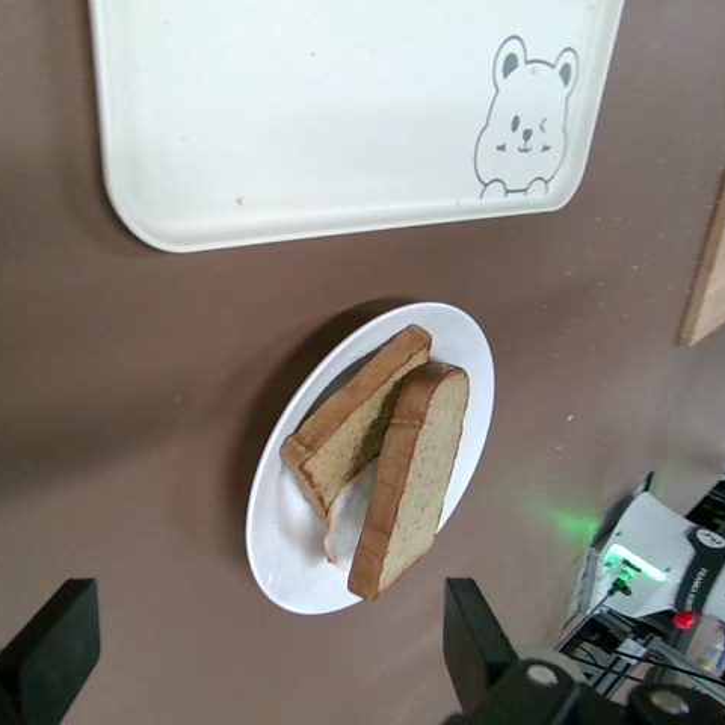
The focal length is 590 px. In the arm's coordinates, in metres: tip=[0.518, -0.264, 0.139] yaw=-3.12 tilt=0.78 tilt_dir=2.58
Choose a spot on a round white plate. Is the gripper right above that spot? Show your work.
Round white plate: at (296, 577)
Where the gripper would land: (76, 391)
Error right in the picture ~ 0.097 m
Error up in the picture ~ -0.161 m
Picture right, in the arm's axes = (cos(yaw), sin(yaw)) = (cos(-3.12), sin(-3.12)) = (-1.000, -0.022)
Picture up, in the arm's axes = (-sin(yaw), cos(yaw)) = (0.022, -1.000)
Move = error right * picture right + error up * picture up = 0.097 * (-1.000, -0.022) + (-0.161) * (0.022, -1.000) = (-0.101, 0.159) m
New position = tip + move = (0.518, -0.264) + (-0.101, 0.159) = (0.417, -0.105) m
Distance to move = sqrt((-0.101)**2 + 0.159**2) = 0.188 m
Lined up (within 0.02 m)? 0.188 >= 0.02, so no
